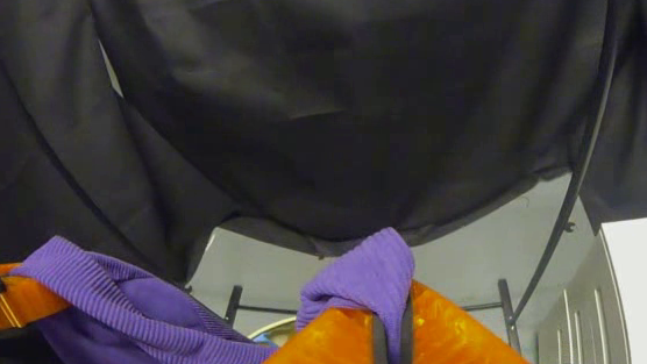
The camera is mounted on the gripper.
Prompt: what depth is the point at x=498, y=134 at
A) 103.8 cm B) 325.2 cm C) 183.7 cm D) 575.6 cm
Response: A)

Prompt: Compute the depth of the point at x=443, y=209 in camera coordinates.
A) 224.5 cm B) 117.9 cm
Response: B)

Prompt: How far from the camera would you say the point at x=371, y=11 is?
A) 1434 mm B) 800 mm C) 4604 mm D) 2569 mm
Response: B)

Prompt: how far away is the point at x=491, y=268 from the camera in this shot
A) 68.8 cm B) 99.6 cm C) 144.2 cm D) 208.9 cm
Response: B)

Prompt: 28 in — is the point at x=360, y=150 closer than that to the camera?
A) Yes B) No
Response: B)

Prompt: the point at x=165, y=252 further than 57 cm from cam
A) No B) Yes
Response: B)

